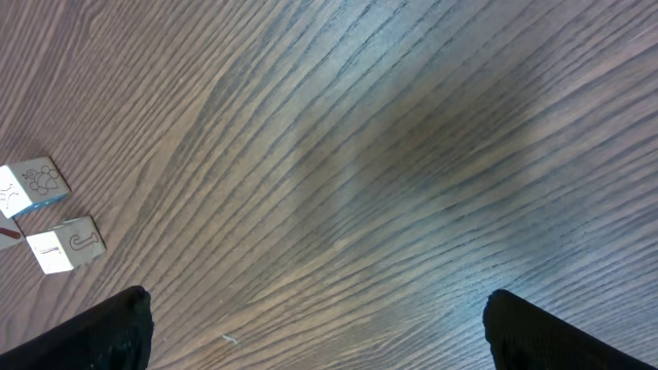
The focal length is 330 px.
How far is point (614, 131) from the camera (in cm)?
15.2
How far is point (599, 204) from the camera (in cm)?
16.2
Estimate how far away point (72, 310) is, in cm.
29.6
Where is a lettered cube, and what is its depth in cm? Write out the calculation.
Pixel: (65, 247)
Edges: (59, 226), (75, 267)
Span in the image = √((75 - 59)² + (267 - 226)²) = 44 px
True span ≈ 3.1 cm
Depth = focal length × true span / span in the image = 330 × 3.1 / 44 = 23.2 cm
